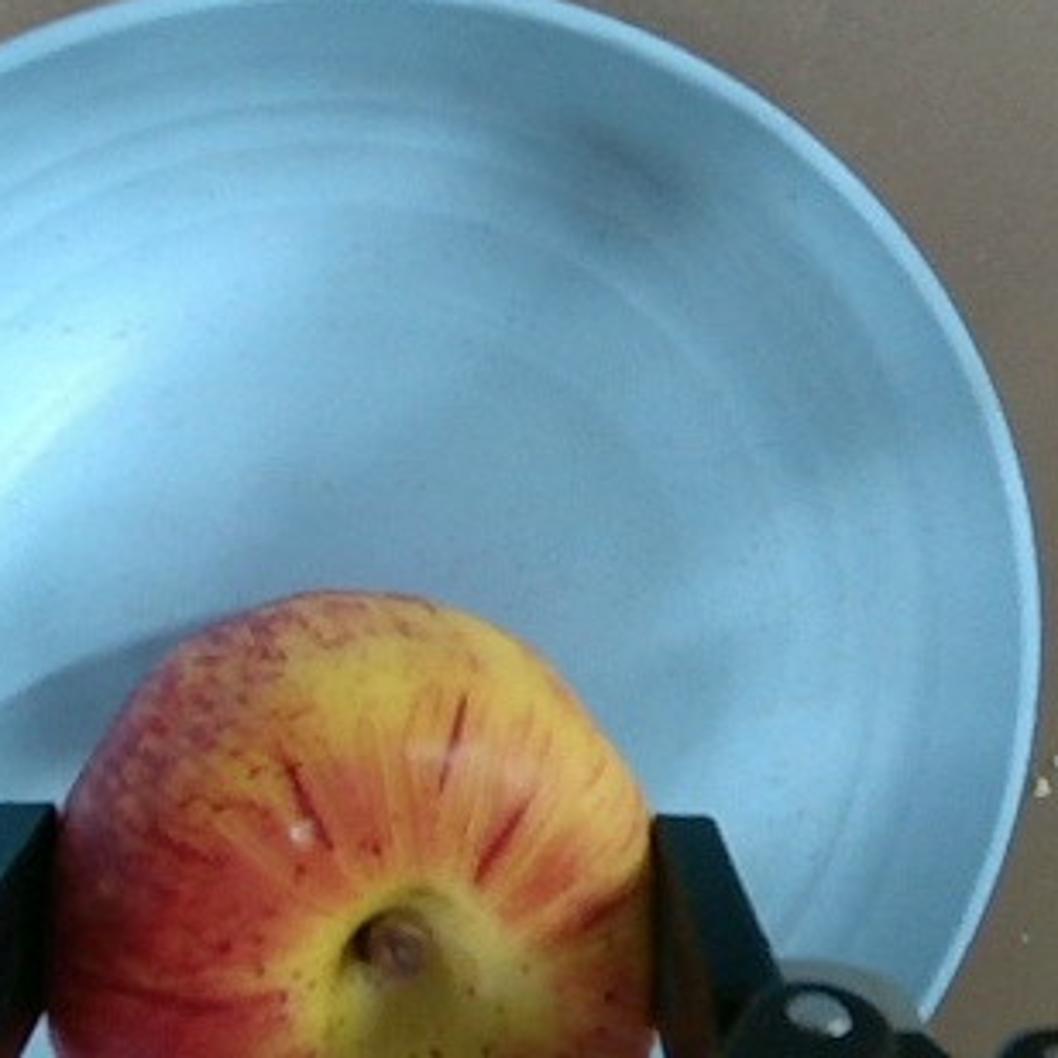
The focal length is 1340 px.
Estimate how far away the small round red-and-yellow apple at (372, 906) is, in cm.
13.6
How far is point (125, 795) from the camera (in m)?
0.131
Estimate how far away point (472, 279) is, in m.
0.185
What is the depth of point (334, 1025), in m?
0.126
